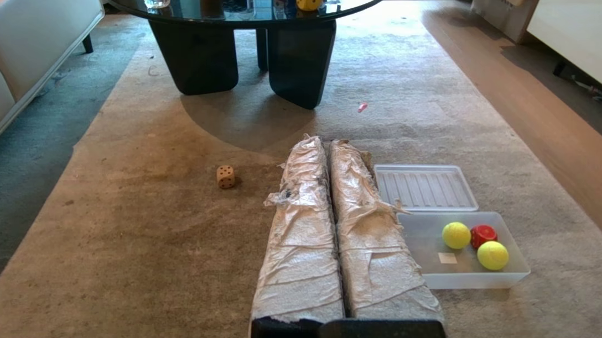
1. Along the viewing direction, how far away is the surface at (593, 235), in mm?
978 mm.
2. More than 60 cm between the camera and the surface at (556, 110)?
Yep.
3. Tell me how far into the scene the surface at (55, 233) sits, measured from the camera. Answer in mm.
931 mm.
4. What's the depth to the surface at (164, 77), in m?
1.550 m.
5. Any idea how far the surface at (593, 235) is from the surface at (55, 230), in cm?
146.1 cm.
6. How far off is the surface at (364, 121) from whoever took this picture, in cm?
133.2 cm.
